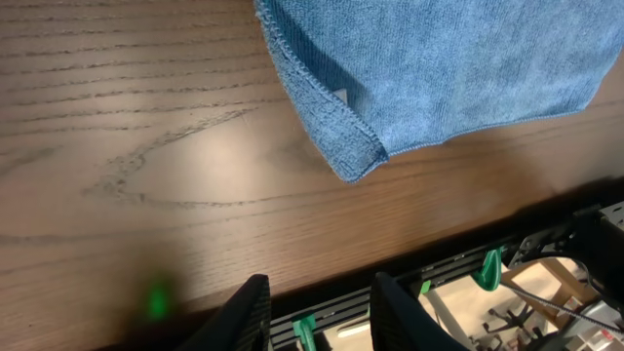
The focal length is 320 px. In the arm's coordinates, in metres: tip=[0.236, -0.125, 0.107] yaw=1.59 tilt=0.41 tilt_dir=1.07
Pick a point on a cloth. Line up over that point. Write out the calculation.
Cloth: pixel (451, 67)
Where the gripper would land: (241, 116)
Offset right in the picture ≈ 0.141 m
Offset up in the picture ≈ 0.015 m
Picture right, in the arm's axes = (cos(yaw), sin(yaw)) = (cos(1.59), sin(1.59)) = (-0.019, 1.000)
Picture up, in the arm's axes = (-sin(yaw), cos(yaw)) = (-1.000, -0.019)
Move = offset right × picture right + offset up × picture up = 0.141 × (-0.019, 1.000) + 0.015 × (-1.000, -0.019) = (-0.018, 0.141) m
New position = tip + move = (0.236, -0.125) + (-0.018, 0.141) = (0.218, 0.016) m
Distance to move = √((-0.018)² + 0.141²) = 0.142 m
Lined up before the move (within 0.02 m)? 0.142 ≥ 0.02, so no
